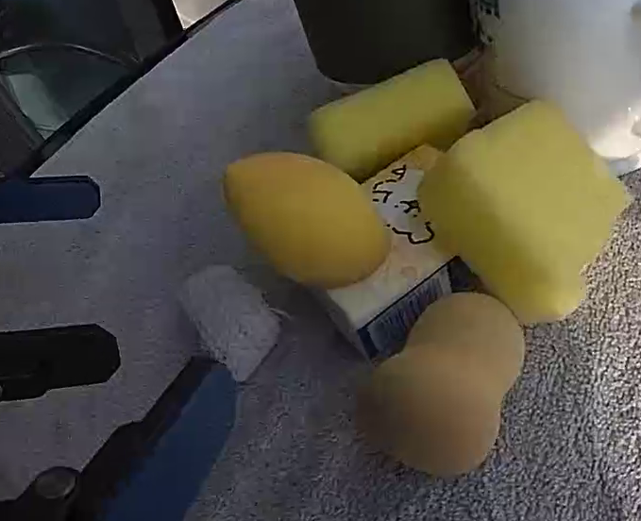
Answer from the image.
Taking the spot at <131, 362> as the closer one, how much farther is the spot at <273, 98>?
(A) 12.3 cm (B) 6.3 cm
(A) 12.3 cm
Taking the spot at <620, 467> as the closer one, how much farther is the spot at <529, 92>?
(A) 6.1 cm (B) 3.9 cm (C) 1.6 cm (D) 2.5 cm
(A) 6.1 cm
Taking the spot at <379, 258> as the closer one, how much farther is the spot at <19, 113>?
(A) 84.3 cm (B) 281.2 cm (C) 154.0 cm (D) 46.2 cm
(A) 84.3 cm
How far into the scene is the spot at <280, 445>, counting from the camera?
(A) 40.6 cm (B) 19.1 cm
(B) 19.1 cm
